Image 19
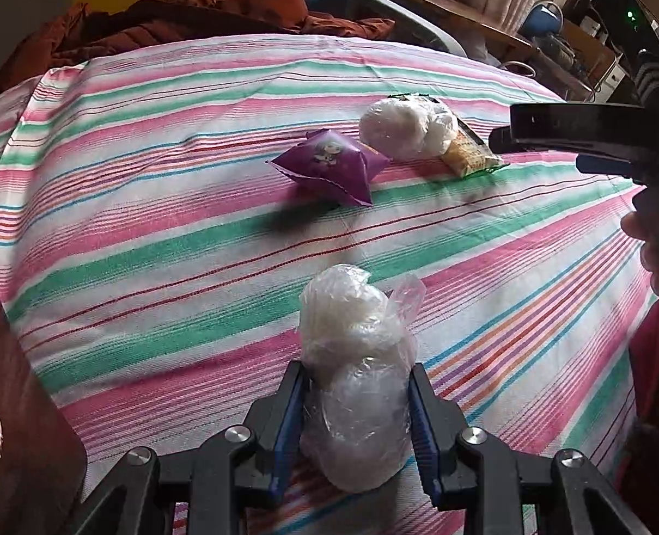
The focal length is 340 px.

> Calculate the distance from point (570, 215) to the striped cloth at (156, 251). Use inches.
13.0 inches
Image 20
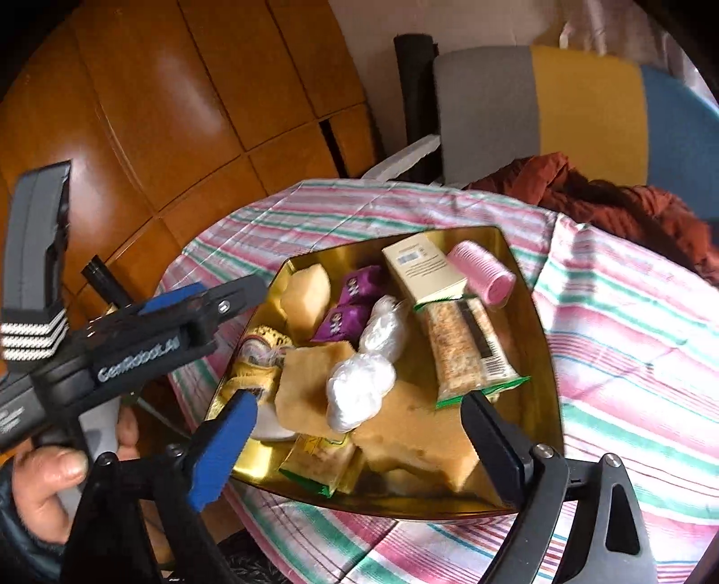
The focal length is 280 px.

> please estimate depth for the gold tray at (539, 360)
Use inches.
6.9 inches
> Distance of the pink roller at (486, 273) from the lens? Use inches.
8.6 inches
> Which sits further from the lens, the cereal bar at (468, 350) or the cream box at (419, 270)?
the cream box
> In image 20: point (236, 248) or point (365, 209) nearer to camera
point (365, 209)
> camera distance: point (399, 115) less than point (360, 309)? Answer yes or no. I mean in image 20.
no
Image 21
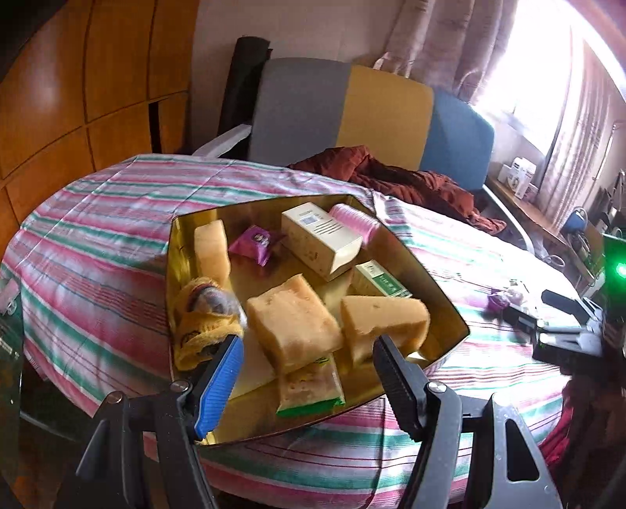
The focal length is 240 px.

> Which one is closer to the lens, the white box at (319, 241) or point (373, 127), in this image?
the white box at (319, 241)
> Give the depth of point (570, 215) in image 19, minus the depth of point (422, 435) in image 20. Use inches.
4.2 inches
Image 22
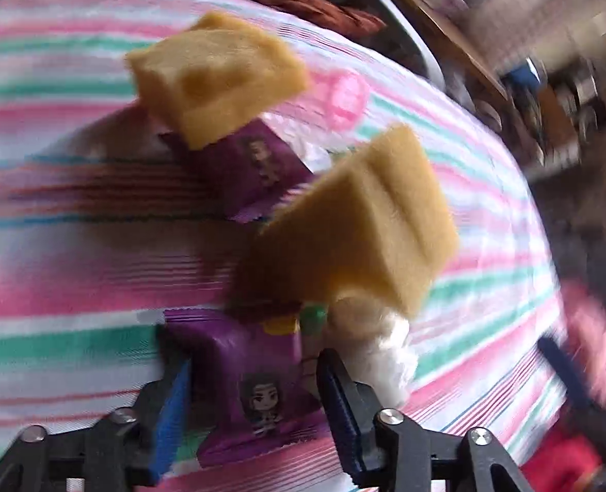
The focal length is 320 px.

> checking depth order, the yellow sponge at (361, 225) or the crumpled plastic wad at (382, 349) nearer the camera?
the yellow sponge
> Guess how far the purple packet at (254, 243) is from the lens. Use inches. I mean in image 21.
11.6 inches
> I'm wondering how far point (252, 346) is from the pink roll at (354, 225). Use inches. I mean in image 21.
7.8 inches
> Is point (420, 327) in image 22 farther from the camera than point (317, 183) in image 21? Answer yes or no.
no
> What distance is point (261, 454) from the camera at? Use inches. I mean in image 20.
9.0 inches
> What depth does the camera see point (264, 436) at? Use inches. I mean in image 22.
4.2 inches
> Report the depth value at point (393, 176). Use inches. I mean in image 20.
29.1 inches
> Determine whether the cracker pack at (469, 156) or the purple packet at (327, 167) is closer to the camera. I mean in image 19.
the purple packet
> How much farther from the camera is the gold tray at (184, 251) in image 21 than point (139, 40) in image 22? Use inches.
5.8 inches
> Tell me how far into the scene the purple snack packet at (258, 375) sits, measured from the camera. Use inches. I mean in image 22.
4.1 inches
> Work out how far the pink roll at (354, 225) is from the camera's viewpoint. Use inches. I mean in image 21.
12.0 inches
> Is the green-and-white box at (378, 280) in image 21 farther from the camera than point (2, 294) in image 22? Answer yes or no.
yes
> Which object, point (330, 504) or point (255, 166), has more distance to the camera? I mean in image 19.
point (255, 166)
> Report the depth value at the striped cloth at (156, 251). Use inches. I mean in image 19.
5.7 inches
